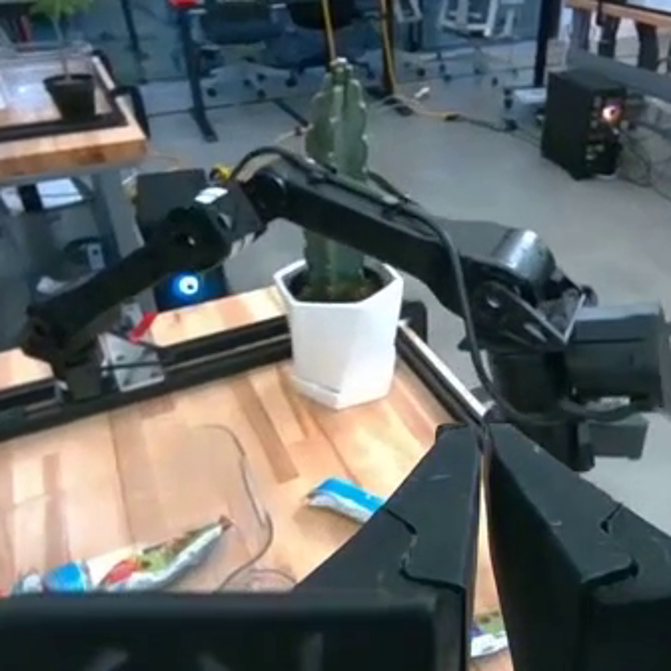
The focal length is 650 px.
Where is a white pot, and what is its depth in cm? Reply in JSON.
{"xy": [344, 332], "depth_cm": 69.9}
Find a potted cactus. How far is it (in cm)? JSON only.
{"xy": [340, 290], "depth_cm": 71.0}
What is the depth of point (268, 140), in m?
4.041
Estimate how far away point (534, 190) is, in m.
3.492
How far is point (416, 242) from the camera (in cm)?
46.5
